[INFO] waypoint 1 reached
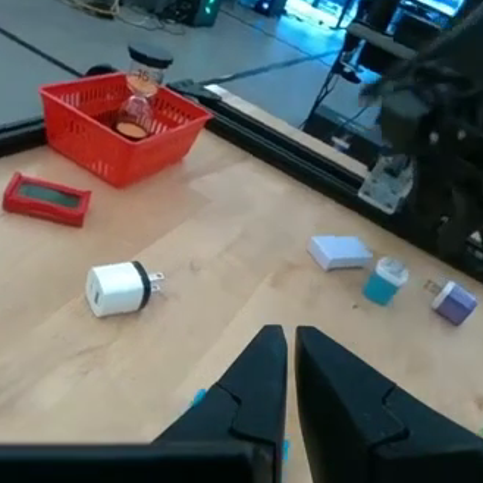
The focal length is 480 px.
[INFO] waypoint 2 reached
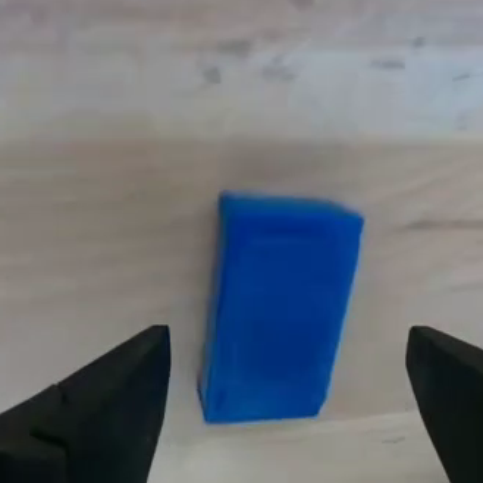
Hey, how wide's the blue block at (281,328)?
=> 3.7 cm
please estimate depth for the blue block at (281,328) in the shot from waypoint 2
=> 12.6 cm
